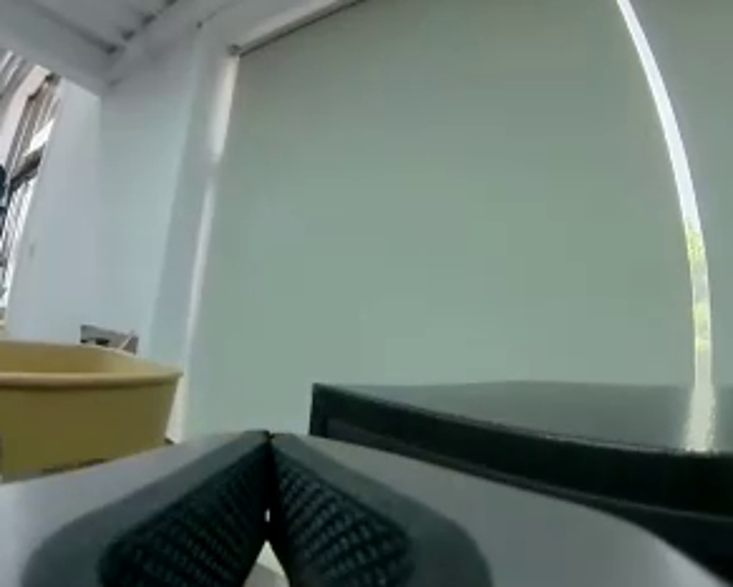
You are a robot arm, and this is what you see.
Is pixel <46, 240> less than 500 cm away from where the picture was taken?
Yes
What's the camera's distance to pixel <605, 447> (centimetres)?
13.8 cm
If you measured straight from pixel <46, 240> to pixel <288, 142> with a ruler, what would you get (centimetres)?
206.2 cm
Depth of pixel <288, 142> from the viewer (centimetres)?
150.4 cm
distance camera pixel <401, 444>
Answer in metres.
0.216 m
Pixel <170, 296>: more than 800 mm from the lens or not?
Yes
